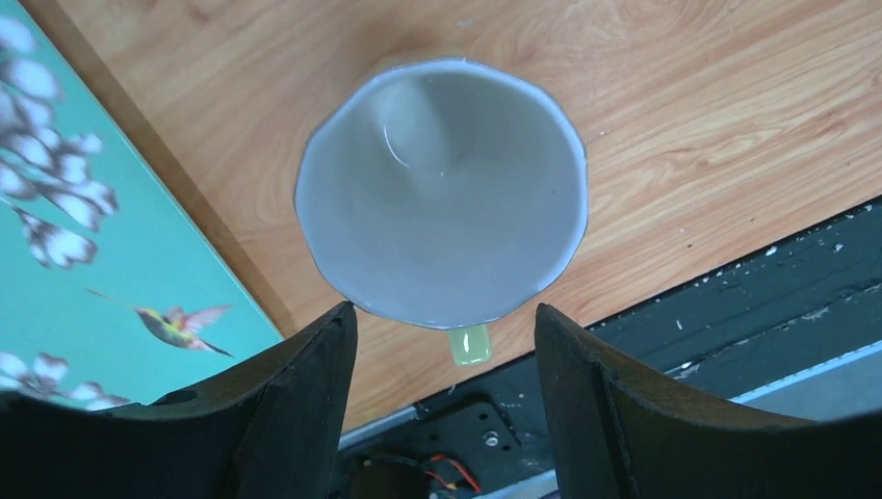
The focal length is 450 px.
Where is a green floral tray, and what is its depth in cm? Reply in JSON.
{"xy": [133, 316], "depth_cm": 26.2}
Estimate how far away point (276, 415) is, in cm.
7.6
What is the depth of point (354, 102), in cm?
11.3
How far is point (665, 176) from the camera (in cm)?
24.9
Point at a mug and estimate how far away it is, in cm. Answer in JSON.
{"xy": [448, 267], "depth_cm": 15.1}
